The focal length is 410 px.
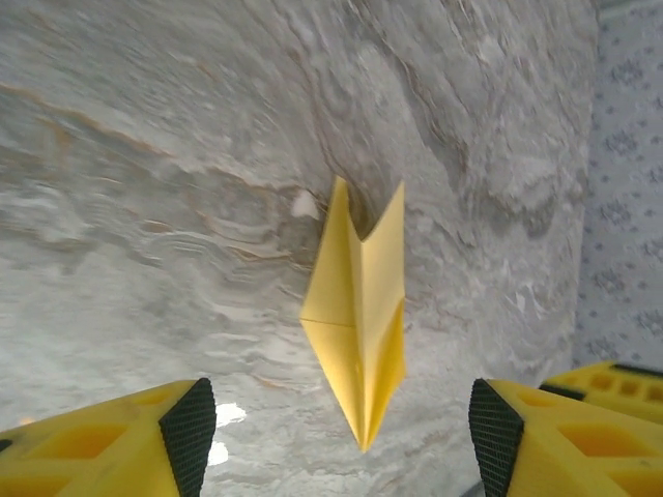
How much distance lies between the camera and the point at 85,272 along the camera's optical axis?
0.584 feet

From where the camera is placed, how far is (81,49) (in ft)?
0.560

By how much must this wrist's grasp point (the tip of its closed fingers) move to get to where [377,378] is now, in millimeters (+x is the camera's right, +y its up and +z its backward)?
(29, -60, -205)

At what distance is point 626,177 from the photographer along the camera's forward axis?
0.663 m

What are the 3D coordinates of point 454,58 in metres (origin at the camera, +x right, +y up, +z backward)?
(0.107, 0.173, -0.366)

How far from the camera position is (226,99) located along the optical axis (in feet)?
0.714

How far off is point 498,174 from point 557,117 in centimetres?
19.3

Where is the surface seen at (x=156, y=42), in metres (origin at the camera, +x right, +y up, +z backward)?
(-0.085, 0.098, -0.191)

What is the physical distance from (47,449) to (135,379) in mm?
148

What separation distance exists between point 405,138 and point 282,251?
0.147 metres

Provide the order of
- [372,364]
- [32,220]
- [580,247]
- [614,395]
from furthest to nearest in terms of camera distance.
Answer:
[580,247] → [372,364] → [614,395] → [32,220]

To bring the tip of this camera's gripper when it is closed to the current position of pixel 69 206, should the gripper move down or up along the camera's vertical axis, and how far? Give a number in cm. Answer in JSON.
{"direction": "up", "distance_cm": 5.3}

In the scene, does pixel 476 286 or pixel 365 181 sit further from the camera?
pixel 476 286

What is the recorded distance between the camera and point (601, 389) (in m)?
0.207

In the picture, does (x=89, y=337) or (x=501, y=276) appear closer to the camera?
(x=89, y=337)

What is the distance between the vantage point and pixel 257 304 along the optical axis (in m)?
0.241

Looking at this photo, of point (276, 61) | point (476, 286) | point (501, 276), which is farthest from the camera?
point (501, 276)

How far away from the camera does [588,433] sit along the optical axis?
0.069 m

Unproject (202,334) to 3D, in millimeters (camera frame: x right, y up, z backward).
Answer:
(-72, -46, -218)

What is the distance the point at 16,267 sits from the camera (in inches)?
6.34

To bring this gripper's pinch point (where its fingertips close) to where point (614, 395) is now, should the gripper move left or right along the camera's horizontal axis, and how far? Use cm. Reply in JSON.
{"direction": "right", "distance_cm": 13.7}

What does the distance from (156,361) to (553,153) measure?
55.2 cm

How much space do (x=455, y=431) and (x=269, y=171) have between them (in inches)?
13.15

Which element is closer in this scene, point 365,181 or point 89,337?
point 89,337

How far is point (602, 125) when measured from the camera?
2.264 feet

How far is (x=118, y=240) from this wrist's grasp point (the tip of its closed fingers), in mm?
144

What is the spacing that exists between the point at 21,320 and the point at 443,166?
321 mm
